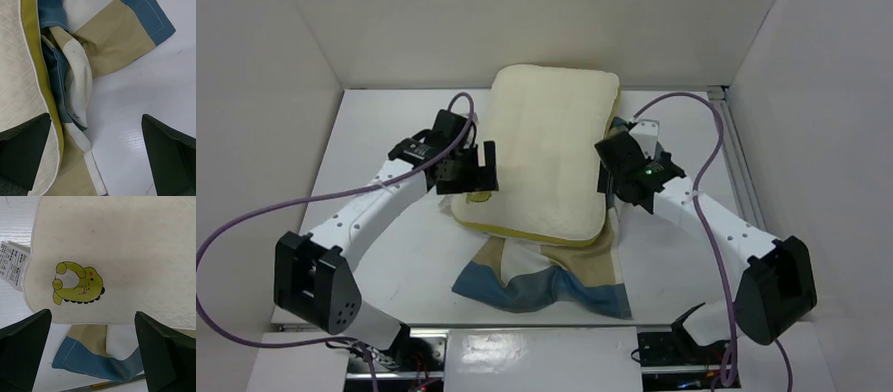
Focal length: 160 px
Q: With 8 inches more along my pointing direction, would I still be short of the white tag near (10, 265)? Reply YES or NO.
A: NO.
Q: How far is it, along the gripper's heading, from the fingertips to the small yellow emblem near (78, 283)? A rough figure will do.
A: That'd be 2 inches.
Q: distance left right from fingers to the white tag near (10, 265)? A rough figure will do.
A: Just about 5 inches to the left.
